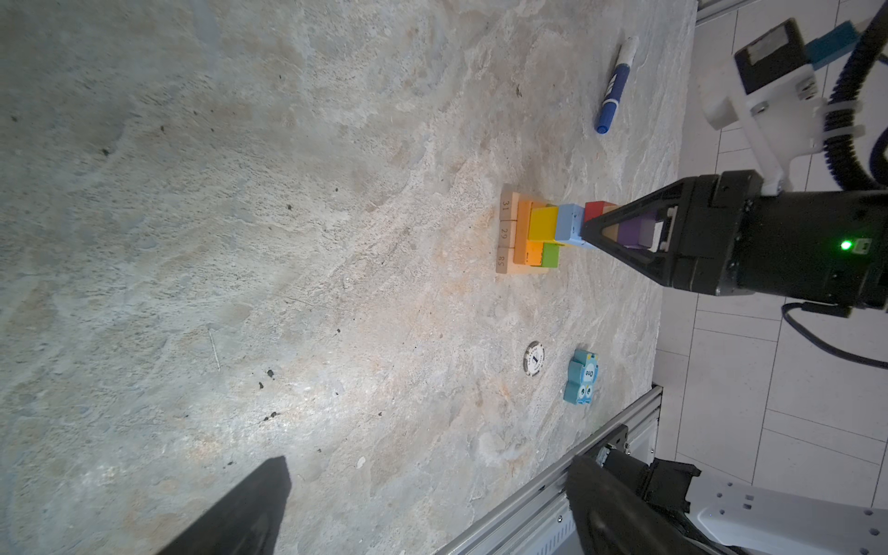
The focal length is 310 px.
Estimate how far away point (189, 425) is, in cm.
17.6
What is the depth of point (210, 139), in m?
0.167
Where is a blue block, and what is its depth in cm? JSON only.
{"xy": [569, 224], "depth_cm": 26.4}
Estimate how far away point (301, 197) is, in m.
0.198
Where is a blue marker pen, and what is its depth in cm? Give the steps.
Position in the image: (627, 51)
Endpoints: (601, 134), (632, 36)
Span in the image = sqrt((632 - 601)^2 + (134 - 36)^2) = 103 px
Real span: about 13.0 cm
Distance = focal length * real span / span in the image = 310 * 13.0 / 103 = 39.1 cm
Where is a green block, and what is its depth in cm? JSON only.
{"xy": [553, 253], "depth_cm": 32.3}
